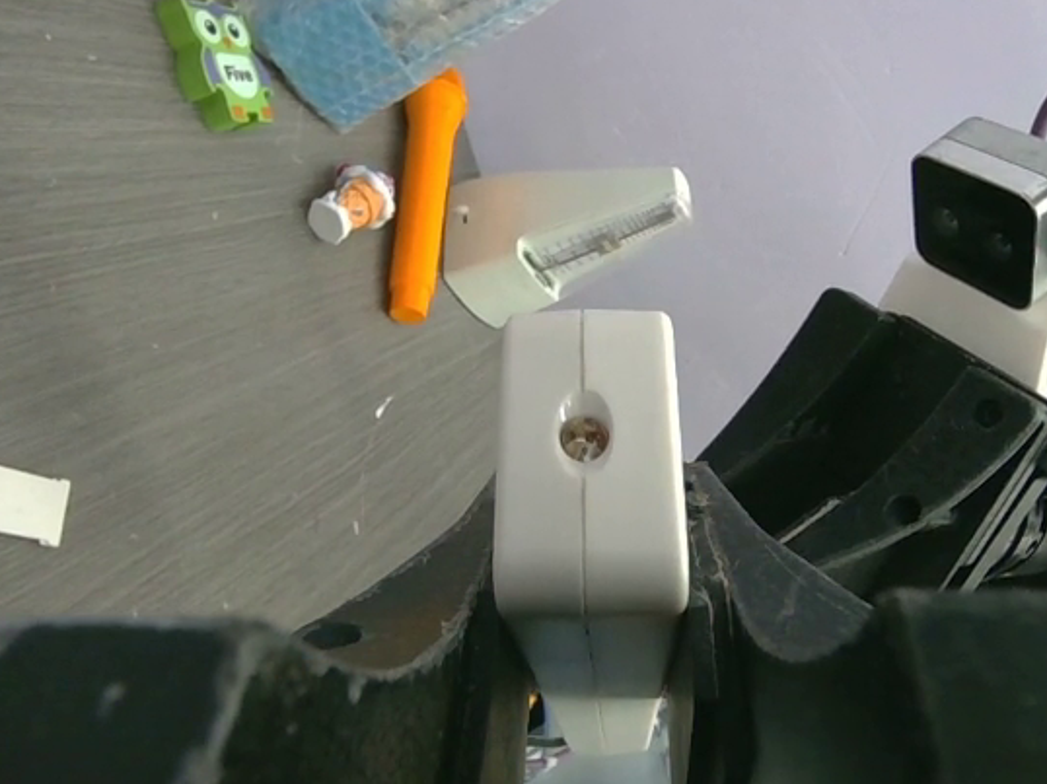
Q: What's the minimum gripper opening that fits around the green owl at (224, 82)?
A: It measures about 4.4 centimeters.
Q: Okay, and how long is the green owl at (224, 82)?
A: Around 6.9 centimeters, longest side.
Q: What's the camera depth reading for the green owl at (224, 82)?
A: That's 45.5 centimeters.
